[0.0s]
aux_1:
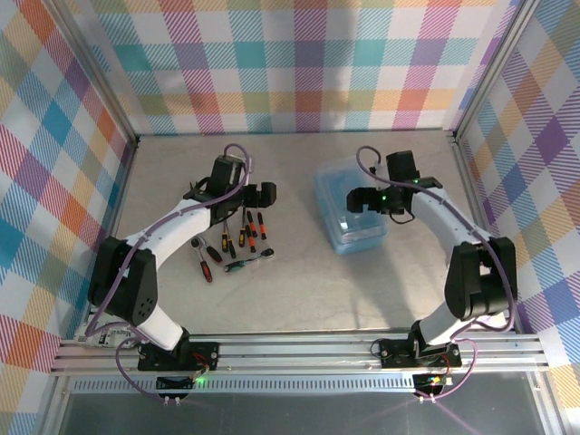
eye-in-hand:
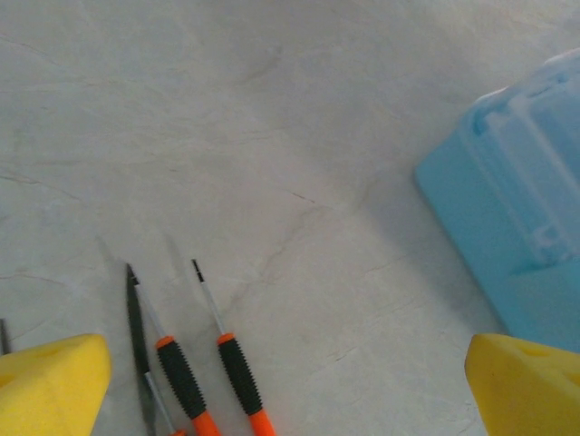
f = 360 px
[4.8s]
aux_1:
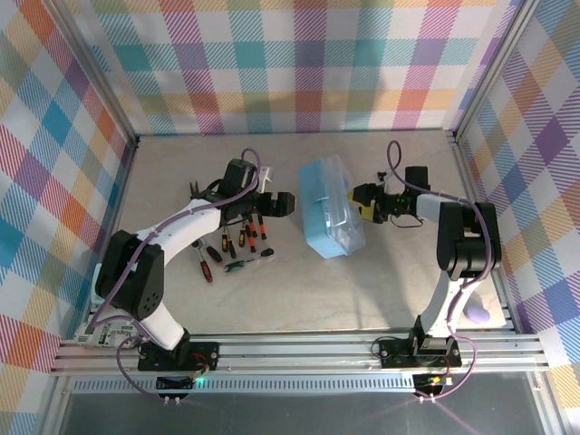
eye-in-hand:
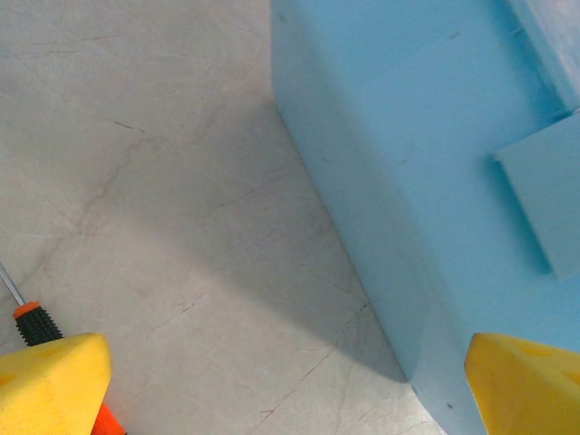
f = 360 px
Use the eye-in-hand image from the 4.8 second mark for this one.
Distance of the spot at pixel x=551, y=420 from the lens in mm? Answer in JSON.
{"estimate_mm": 66}
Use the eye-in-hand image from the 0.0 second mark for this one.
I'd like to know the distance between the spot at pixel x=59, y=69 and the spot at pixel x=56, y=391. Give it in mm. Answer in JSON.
{"estimate_mm": 255}
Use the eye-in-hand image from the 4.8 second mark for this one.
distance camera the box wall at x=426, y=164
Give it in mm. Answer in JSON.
{"estimate_mm": 134}
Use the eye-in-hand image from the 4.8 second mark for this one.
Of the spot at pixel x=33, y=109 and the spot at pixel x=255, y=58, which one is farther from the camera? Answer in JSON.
{"estimate": "spot at pixel x=255, y=58"}
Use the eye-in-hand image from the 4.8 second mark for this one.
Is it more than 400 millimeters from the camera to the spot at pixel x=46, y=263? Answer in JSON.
{"estimate": false}
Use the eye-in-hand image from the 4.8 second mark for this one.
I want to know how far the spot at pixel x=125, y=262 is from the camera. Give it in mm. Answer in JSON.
{"estimate_mm": 196}
